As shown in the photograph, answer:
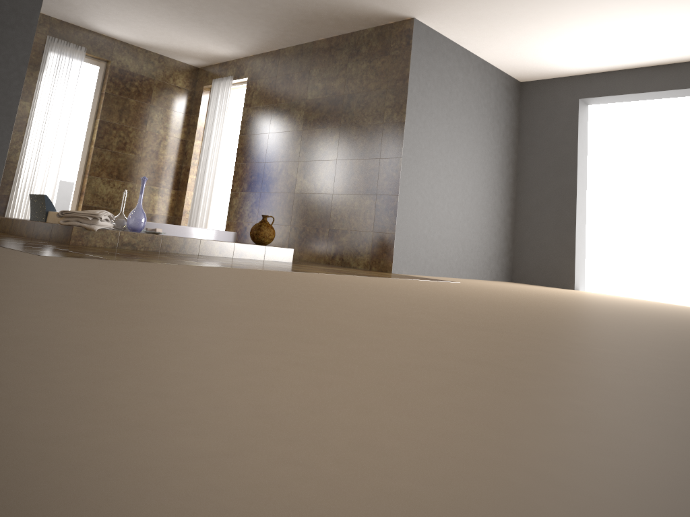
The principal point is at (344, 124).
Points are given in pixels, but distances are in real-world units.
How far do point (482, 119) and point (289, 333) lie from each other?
587cm

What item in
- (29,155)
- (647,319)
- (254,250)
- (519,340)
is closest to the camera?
(519,340)

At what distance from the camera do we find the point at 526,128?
727cm

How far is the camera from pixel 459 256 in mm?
6145

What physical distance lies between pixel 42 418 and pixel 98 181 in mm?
7333

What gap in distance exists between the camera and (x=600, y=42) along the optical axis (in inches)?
234

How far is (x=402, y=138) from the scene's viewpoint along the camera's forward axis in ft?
18.3

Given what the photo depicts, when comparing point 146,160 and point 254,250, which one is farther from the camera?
point 146,160

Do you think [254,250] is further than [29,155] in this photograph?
No

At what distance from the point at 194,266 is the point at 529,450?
263 cm

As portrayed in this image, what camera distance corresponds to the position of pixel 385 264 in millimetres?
5382

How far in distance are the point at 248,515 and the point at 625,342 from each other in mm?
1488

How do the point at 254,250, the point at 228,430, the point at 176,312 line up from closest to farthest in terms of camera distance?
the point at 228,430 → the point at 176,312 → the point at 254,250

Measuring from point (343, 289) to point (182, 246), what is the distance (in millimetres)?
2390

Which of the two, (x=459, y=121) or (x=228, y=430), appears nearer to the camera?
(x=228, y=430)

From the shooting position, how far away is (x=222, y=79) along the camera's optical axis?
7867mm

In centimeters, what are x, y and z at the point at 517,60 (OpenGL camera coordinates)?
(199, 74, -670)

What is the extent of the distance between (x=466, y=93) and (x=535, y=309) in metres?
4.19

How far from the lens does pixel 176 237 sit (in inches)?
174

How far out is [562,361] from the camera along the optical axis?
1.10 m

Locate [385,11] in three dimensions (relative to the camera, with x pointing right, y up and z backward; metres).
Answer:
(0.40, 1.12, -5.77)

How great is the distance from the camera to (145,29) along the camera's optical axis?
706 centimetres

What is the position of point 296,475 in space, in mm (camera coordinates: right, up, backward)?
(-35, -252, -418)
